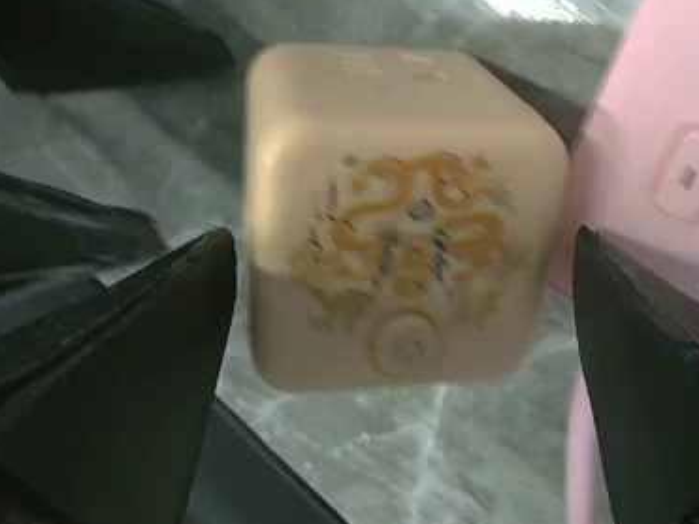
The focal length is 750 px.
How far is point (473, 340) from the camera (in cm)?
14.1
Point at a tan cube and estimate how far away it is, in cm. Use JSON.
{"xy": [406, 180], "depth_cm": 12.7}
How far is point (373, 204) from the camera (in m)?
0.127
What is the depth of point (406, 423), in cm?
23.0
